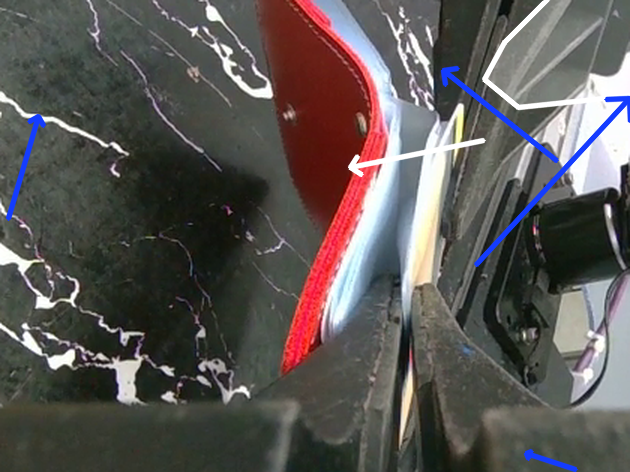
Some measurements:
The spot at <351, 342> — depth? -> 10.4 centimeters
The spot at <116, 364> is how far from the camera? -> 20.9 centimeters
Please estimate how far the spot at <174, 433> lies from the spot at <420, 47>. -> 39.4 centimeters
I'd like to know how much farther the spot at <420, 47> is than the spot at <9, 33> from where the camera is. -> 19.2 centimeters
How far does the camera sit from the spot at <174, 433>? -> 3.5 centimeters
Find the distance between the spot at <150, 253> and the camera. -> 22.6 centimeters
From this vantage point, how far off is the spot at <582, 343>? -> 48.1 centimeters
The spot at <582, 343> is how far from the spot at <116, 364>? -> 38.3 centimeters
